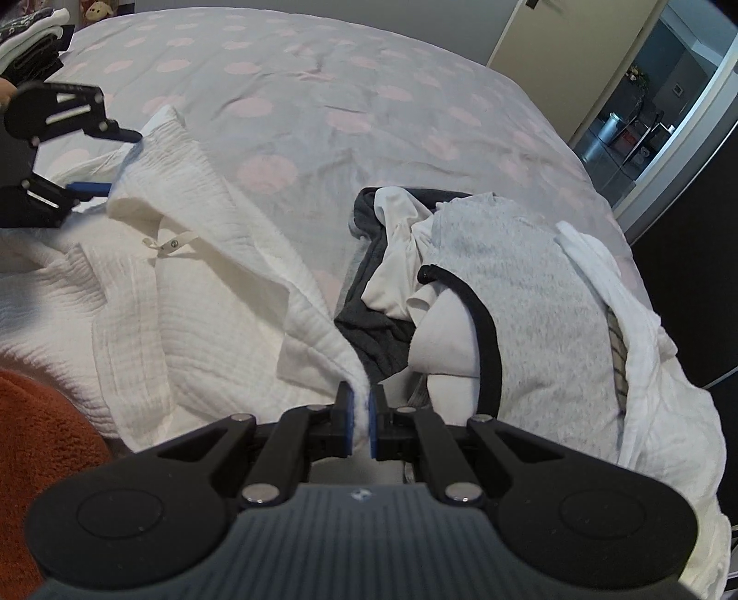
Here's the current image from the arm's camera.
Query: Which is nearest the camera out of the bed cover at x=322, y=93 and the point at x=541, y=105?
Result: The bed cover at x=322, y=93.
